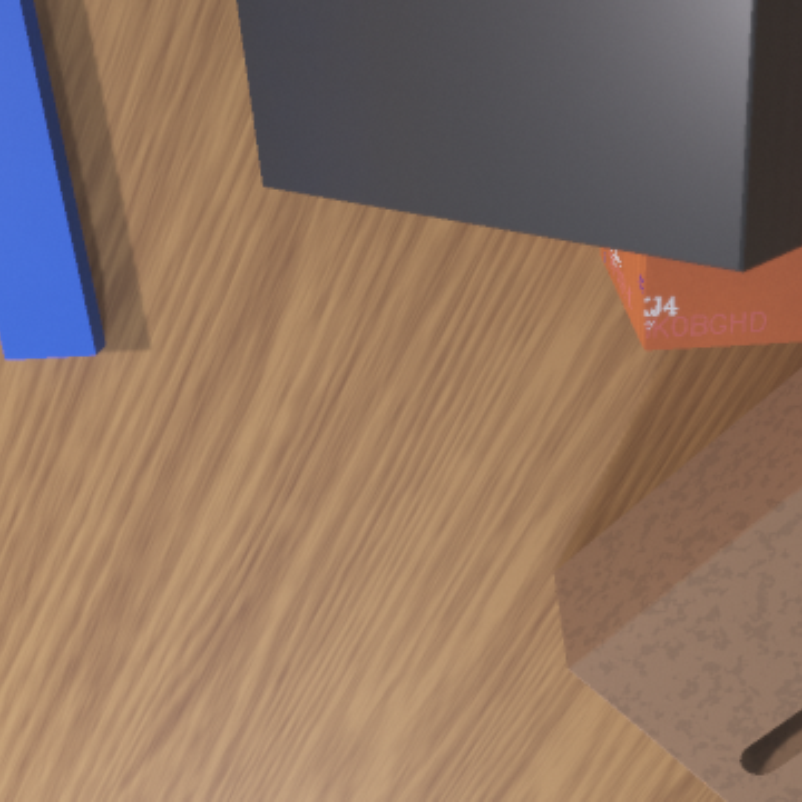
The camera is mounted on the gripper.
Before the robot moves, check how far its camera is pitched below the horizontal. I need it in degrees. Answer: 66
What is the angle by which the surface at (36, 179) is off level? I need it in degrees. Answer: 0
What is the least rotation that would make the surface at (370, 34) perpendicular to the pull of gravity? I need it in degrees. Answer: 46
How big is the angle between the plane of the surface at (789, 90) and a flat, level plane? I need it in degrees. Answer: 44
